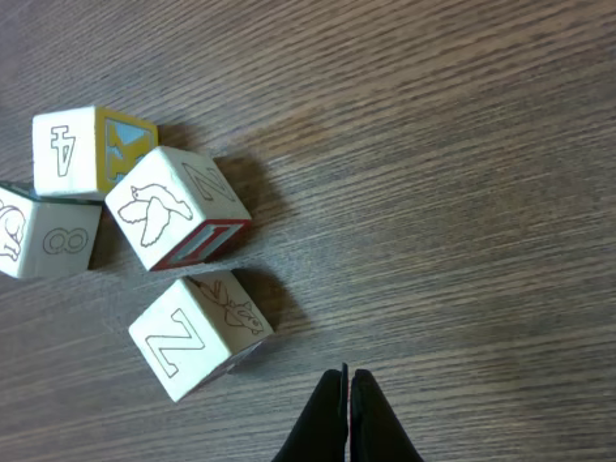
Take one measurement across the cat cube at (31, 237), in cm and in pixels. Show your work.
True span ≈ 3.2 cm
Edge pixels: (22, 278), (41, 197)
Apparent span = sqrt((41 - 22)^2 + (278 - 197)^2) = 83 px
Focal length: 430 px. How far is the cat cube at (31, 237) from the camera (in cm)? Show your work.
Distance from the camera = focal length * true span / apparent span = 430 * 3.2 / 83 = 16.6 cm
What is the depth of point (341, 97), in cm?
14.7
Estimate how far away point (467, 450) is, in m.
0.138
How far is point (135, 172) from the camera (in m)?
0.138
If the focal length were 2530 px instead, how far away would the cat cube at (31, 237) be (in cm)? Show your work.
Distance from the camera = focal length * true span / apparent span = 2530 * 3.2 / 83 = 97.5 cm
